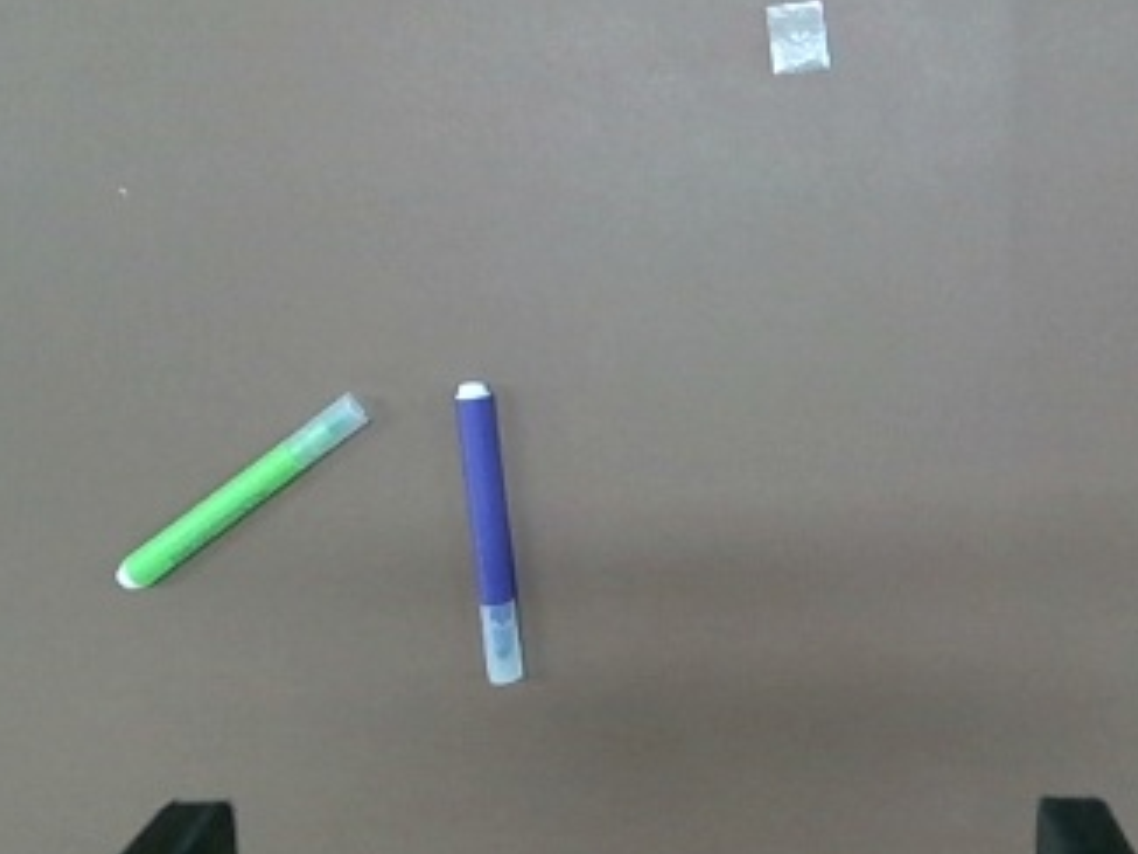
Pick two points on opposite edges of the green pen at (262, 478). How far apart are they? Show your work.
Actual span ~ 13.2 cm
Edge pixels: (124, 583), (362, 403)
Apparent span = sqrt((362 - 124)**2 + (583 - 403)**2) = 298 px
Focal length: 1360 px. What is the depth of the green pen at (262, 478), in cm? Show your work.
Depth = focal length * actual span / apparent span = 1360 * 13.2 / 298 = 60.2 cm
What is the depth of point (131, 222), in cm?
59.7
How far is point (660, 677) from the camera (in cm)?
60.1
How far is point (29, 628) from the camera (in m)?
0.61
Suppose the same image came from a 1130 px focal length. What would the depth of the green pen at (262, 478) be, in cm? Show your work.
Depth = focal length * actual span / apparent span = 1130 * 13.2 / 298 = 50.1 cm
